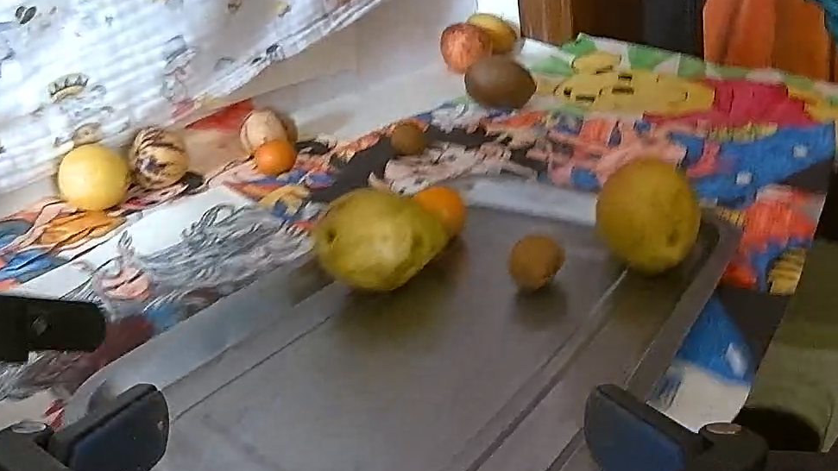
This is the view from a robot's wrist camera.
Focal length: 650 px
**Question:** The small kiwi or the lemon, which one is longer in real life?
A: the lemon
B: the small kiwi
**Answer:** A: the lemon

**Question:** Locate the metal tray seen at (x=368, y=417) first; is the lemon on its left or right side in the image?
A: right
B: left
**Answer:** B: left

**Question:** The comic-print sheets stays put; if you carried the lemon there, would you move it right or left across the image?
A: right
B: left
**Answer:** A: right

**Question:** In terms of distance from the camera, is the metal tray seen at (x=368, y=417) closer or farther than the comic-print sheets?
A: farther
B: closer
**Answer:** B: closer

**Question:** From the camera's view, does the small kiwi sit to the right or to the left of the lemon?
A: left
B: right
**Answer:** B: right

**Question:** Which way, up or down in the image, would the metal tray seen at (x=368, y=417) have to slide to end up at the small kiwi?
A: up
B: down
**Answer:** A: up

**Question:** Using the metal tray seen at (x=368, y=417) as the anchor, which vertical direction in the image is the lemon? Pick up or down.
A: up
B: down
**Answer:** A: up

